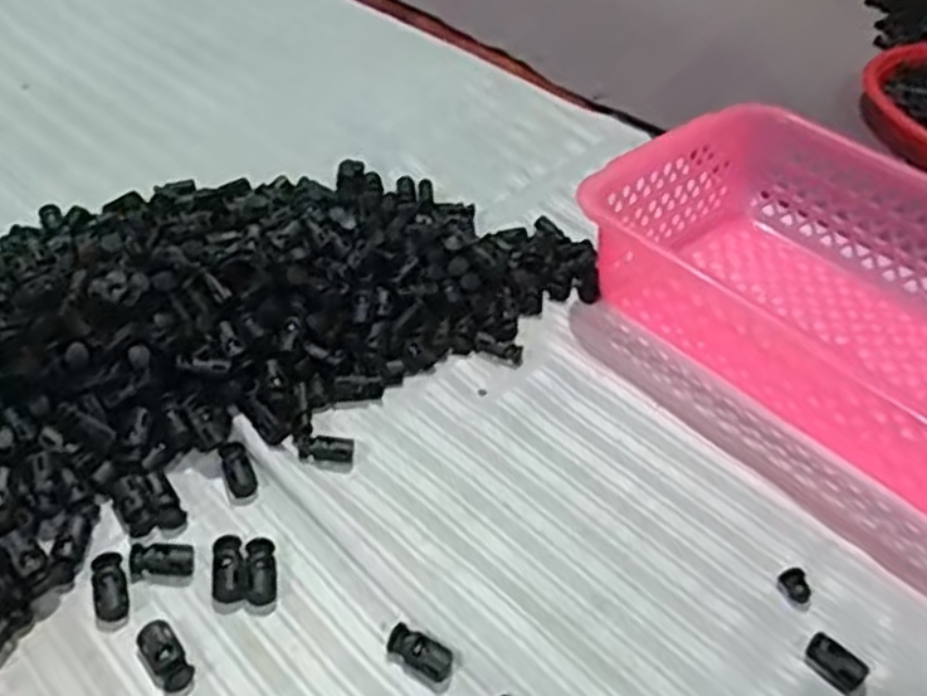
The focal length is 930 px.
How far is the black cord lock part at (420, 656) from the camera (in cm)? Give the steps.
Edge pixels: (389, 634), (452, 670)
Actual size ≈ 2.9 cm
Size in pixels = √((452 - 389)² + (670 - 634)²) = 73 px
Depth = focal length × actual size / size in pixels = 930 × 2.9 / 73 = 36.9 cm
